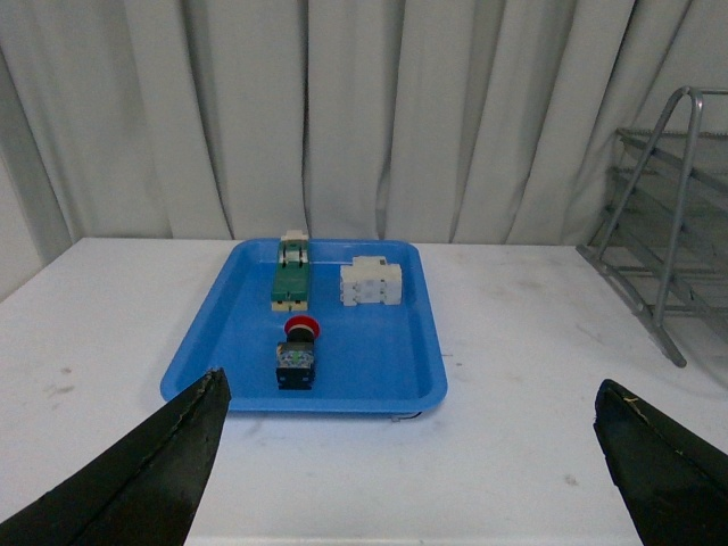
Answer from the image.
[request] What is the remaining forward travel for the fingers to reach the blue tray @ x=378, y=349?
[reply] 32 centimetres
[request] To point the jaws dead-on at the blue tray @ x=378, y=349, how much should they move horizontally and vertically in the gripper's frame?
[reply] 1 centimetre right; 25 centimetres down
